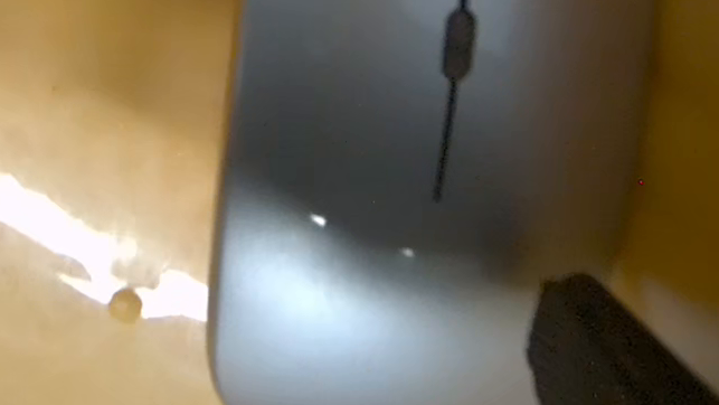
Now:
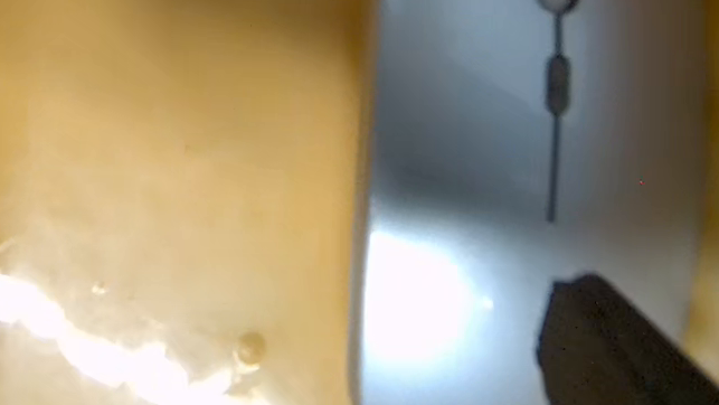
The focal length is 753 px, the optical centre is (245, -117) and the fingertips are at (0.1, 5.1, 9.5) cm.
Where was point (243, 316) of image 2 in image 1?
[113, 271]
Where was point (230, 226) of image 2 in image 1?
[101, 175]
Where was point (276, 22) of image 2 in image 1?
out of view
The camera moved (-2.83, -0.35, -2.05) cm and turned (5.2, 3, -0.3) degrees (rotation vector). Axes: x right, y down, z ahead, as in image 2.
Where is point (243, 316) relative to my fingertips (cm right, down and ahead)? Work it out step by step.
Match in image 1: (113, 271)
Lens distortion: small
Without the rotation = (113, 271) rotated by (-5.2, -3, 0.3) degrees = (61, 366)
Parallax in x = 61 - 243 = -182 px
Pixels from centre = 61 - 245 = -184 px
Depth = (focal length * move right - pixels from centre * move ahead) / parallax = (753 * (-2.83) - (-184) * (-2.05)) / (-182) = (-2130.99 - 377.2) / (-182) = -2508.19 / (-182) = 13.8 cm
Right of the camera ≈ 0.0 cm
Down from the camera ≈ 7.4 cm
Offset = (right, down, depth) - fingertips = (0.0, 7.4, 13.8) - (0.1, 5.1, 9.5) = (-0.1, 2.3, 4.3) cm
Between the fingers? no
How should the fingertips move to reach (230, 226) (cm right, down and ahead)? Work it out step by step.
Match in image 1: (101, 175)
Lens distortion: small
Without the rotation = (101, 175) rotated by (-5.2, -3, 0.3) degrees = (51, 260)
Parallax in x = 51 - 230 = -179 px
Pixels from centre = 51 - 245 = -194 px
Depth = (focal length * move right - pixels from centre * move ahead) / parallax = (753 * (-2.83) - (-194) * (-2.05)) / (-179) = (-2130.99 - 397.7) / (-179) = -2528.69 / (-179) = 14.1 cm
Right of the camera ≈ -0.3 cm
Down from the camera ≈ 6.0 cm
Offset = (right, down, depth) - fingertips = (-0.3, 6.0, 14.1) - (0.1, 5.1, 9.5) = (-0.4, 0.9, 4.6) cm
Between the fingers? no
